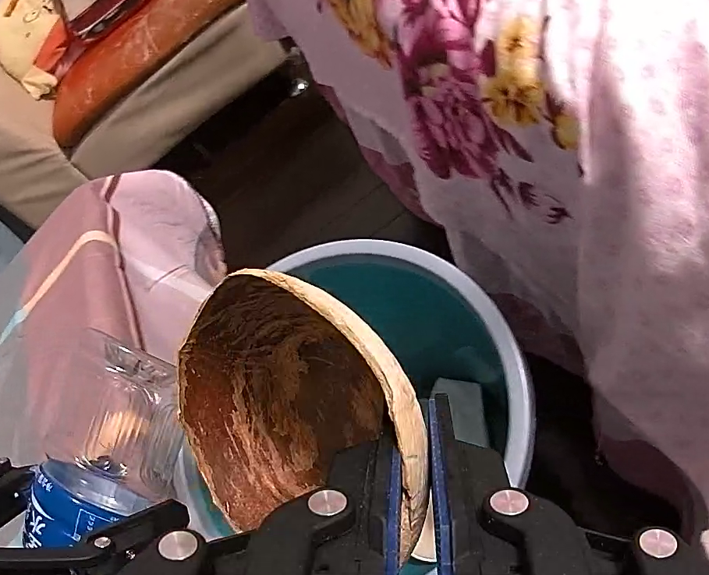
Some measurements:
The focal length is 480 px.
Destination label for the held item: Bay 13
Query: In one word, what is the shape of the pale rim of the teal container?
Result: Round
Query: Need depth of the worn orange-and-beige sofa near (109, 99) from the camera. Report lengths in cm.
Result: 98.7 centimeters, roughly.
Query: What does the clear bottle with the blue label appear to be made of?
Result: The bottle appears to be made of transparent plastic.
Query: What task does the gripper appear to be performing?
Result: Placing a brown shell into a bin
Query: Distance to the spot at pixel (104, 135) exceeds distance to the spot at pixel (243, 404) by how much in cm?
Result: About 87.4 centimeters further away.
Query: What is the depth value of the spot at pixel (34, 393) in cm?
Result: Roughly 32.6 centimeters.
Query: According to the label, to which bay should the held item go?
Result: Bay 13
